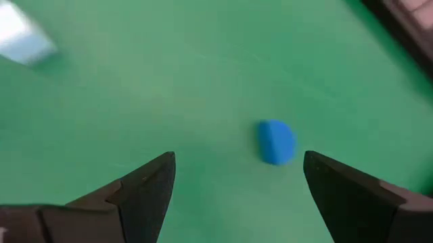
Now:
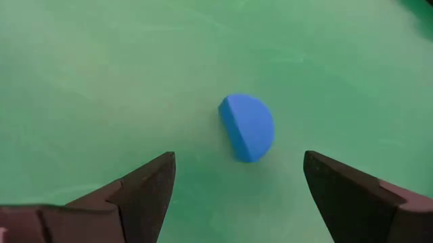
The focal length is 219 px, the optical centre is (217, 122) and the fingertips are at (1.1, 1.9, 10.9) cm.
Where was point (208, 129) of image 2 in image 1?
[244, 140]
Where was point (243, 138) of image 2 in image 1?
[274, 149]
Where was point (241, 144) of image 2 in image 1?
[271, 153]
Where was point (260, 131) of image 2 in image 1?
[286, 145]
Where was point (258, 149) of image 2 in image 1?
[284, 157]
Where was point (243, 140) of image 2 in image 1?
[275, 151]
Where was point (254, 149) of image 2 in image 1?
[281, 157]
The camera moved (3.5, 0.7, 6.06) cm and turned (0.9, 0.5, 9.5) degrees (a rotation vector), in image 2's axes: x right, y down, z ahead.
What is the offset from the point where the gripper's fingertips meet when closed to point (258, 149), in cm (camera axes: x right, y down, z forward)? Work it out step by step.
In image 1: (284, 157)
Lens distortion: small
Corrected for the turn = (284, 157) rotated by (-0.9, -0.5, -9.5) degrees = (287, 149)
Parallax in x = 287 − 258 = 29 px
Pixels from centre = 287 − 217 = 70 px
Depth = (focal length × move right − pixels from centre × move ahead) / parallax = (219 × 3.5 − 70 × 6.06) / 29 = (766.5 − 424.2) / 29 = 342.3 / 29 = 11.8 cm
Right of the camera = (x − centre x) × depth / focal length = (258 − 217) × 11.8 / 219 = 2.2 cm
Down from the camera = (y − centre y) × depth / focal length = (149 − 122) × 11.8 / 219 = 1.5 cm
Offset = (right, down, depth) − fingertips = (2.2, 1.5, 11.8) − (1.1, 1.9, 10.9) = (1.1, -0.4, 0.9) cm
Between the fingers? maybe
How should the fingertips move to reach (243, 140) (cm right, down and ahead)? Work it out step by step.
In image 1: (275, 151)
Lens distortion: small
Corrected for the turn = (275, 151) rotated by (-0.9, -0.5, -9.5) degrees = (277, 145)
Parallax in x = 277 − 243 = 34 px
Pixels from centre = 277 − 217 = 60 px
Depth = (focal length × move right − pixels from centre × move ahead) / parallax = (219 × 3.5 − 60 × 6.06) / 34 = (766.5 − 363.6) / 34 = 402.9 / 34 = 11.8 cm
Right of the camera = (x − centre x) × depth / focal length = (243 − 217) × 11.8 / 219 = 1.4 cm
Down from the camera = (y − centre y) × depth / focal length = (140 − 122) × 11.8 / 219 = 1.0 cm
Offset = (right, down, depth) − fingertips = (1.4, 1.0, 11.8) − (1.1, 1.9, 10.9) = (0.3, -0.9, 0.9) cm
Between the fingers? maybe
